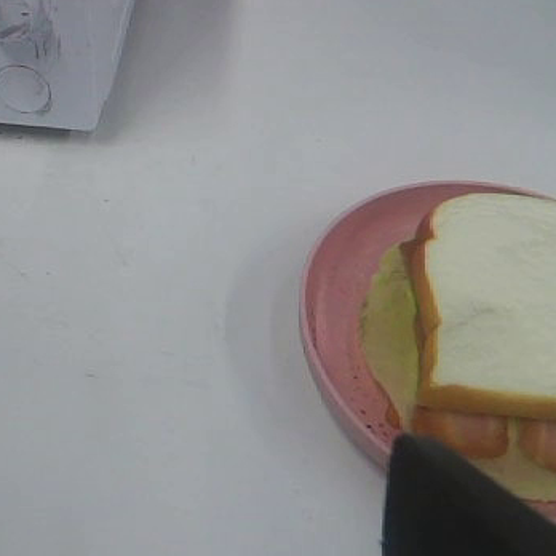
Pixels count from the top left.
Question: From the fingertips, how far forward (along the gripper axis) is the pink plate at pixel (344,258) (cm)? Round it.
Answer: 32 cm

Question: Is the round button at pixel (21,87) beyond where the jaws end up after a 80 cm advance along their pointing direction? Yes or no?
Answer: no

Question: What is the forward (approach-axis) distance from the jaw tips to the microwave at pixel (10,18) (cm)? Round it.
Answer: 37 cm

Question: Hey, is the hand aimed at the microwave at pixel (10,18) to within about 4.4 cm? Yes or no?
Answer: no

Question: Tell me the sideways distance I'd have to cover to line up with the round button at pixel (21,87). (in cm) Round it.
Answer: 8 cm left

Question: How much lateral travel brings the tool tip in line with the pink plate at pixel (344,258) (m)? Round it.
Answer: 0.11 m right

